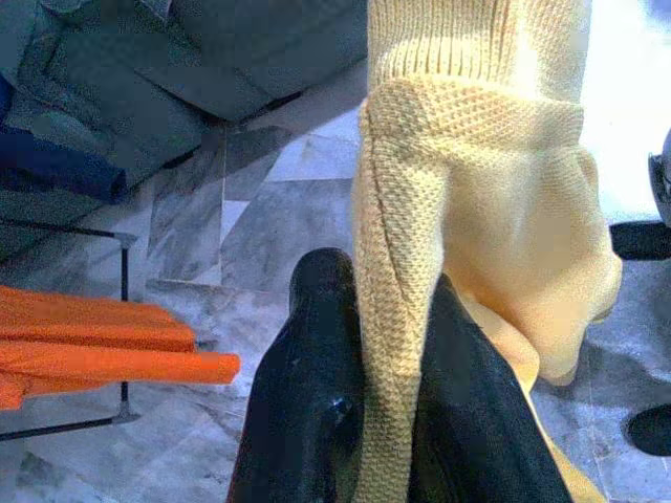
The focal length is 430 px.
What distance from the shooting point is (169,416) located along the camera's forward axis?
3.391ft

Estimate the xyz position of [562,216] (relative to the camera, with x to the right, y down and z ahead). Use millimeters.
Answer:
(58, -9, 109)

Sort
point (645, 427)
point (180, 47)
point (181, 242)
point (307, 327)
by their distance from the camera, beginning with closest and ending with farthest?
1. point (307, 327)
2. point (645, 427)
3. point (180, 47)
4. point (181, 242)

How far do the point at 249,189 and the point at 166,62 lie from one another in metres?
0.343

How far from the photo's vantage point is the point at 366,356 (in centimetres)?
6.1

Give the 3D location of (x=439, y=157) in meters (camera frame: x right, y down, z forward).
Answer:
(0.015, -0.014, 0.064)

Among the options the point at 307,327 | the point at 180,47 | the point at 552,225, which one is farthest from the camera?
the point at 180,47

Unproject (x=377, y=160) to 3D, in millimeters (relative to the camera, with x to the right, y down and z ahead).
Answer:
(6, -14, 63)

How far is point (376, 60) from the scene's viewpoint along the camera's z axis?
75 millimetres

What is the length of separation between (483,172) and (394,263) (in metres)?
0.026

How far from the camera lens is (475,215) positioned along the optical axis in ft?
0.277

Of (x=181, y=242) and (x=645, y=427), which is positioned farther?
(x=181, y=242)

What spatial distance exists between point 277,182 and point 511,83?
1.022 meters

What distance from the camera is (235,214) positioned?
3.602 feet

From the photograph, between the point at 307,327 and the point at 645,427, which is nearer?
the point at 307,327

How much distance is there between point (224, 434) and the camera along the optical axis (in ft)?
3.154

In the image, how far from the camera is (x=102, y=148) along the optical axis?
41.44 inches

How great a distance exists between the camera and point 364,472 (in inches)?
2.48

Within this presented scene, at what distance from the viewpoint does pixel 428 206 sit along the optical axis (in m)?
0.062

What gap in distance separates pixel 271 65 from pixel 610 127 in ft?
2.318

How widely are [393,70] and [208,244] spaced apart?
1.105 m

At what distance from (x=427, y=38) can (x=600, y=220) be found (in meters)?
0.084

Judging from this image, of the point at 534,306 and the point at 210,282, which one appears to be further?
the point at 210,282
